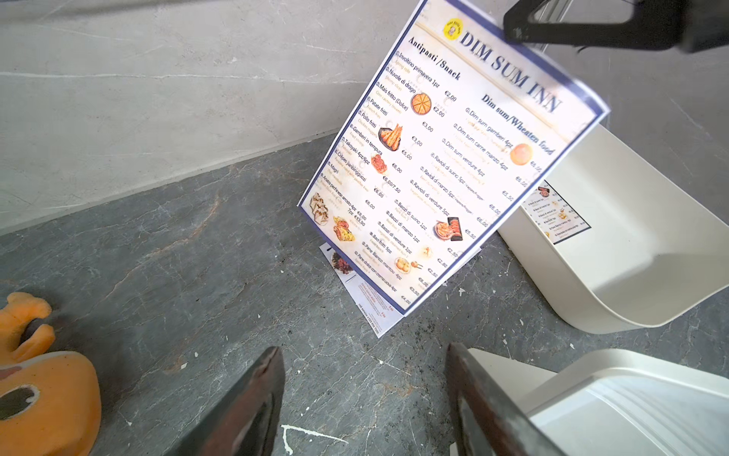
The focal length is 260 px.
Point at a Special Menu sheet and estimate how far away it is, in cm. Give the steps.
Position in the image: (469, 114)
Opposite edges: (370, 83), (509, 215)
Apparent size = sqrt((509 - 370)^2 + (215 - 83)^2) = 192 px
Real size: about 16.6 cm
Distance = focal length * real size / apparent size = 260 * 16.6 / 192 = 22.5 cm
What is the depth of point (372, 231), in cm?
26.9
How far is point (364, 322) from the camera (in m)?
0.318
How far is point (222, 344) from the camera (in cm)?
29.5
